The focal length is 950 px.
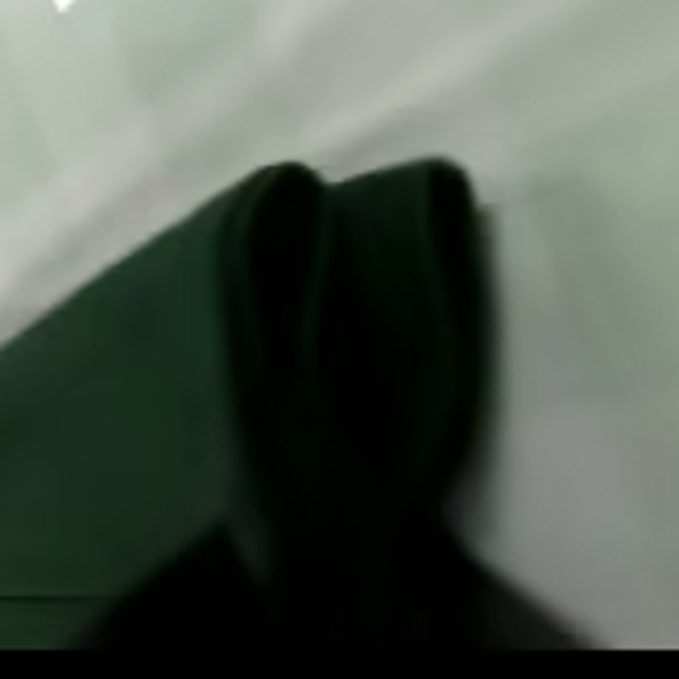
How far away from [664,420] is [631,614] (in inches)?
1.25

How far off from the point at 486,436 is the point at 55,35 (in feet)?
0.384

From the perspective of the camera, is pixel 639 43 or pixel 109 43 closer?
pixel 639 43

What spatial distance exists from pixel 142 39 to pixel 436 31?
64 mm

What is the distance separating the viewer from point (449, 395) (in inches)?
5.47

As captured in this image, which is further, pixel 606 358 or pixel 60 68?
pixel 60 68

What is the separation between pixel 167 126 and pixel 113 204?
0.027 metres

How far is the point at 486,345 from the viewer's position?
5.43 inches

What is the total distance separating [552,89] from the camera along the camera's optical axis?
0.122 m

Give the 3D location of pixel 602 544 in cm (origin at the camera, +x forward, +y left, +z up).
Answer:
(13.8, -3.8, -3.0)

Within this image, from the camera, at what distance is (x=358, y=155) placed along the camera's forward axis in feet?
0.481

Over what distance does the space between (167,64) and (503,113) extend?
0.069m

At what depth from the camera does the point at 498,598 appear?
0.483ft

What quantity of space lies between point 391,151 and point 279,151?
0.078 ft

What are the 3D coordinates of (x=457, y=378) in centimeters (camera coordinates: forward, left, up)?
(13.9, -1.7, -0.6)

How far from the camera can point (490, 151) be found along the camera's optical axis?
0.426 ft

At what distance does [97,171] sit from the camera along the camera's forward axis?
0.193m

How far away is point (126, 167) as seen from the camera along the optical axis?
0.610 ft

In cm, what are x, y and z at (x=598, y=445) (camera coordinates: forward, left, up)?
(13.3, -3.6, -1.5)

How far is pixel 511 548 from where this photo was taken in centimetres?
14.9

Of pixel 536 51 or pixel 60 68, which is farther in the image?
pixel 60 68
